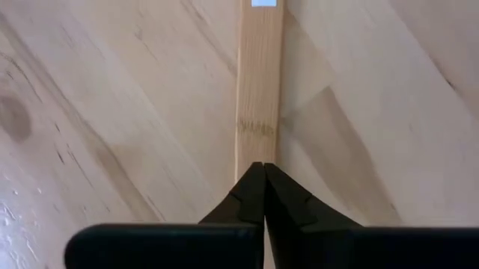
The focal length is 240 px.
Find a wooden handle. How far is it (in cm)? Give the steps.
Position in the image: (262, 18)
Endpoints: (236, 89), (279, 91)
Apparent size = sqrt((279 - 236)^2 + (91 - 89)^2) = 43 px
Real size ≈ 2.2 cm
Distance = focal length * real size / apparent size = 240 * 2.2 / 43 = 12.3 cm
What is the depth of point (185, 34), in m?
0.129
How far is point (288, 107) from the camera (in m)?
0.128
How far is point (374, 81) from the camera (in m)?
0.127
